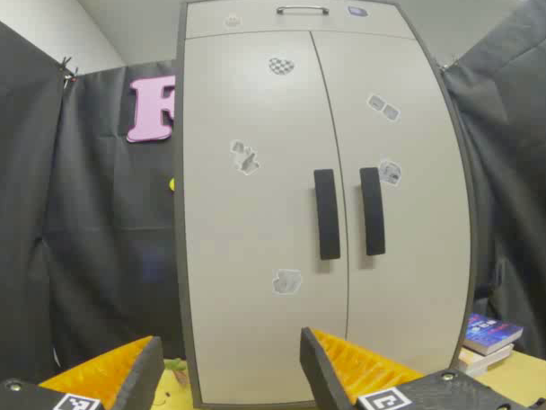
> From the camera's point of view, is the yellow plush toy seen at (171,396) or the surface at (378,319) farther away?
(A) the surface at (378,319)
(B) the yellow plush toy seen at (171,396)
B
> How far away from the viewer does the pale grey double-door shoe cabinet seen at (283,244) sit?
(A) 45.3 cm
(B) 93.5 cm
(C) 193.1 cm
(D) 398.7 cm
A
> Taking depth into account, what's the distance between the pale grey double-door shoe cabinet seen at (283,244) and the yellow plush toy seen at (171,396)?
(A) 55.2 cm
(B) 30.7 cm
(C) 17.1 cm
A
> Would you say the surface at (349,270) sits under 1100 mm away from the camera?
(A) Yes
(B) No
A
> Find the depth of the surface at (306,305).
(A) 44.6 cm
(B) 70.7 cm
A
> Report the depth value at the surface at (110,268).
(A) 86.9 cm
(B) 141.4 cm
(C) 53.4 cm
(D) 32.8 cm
A
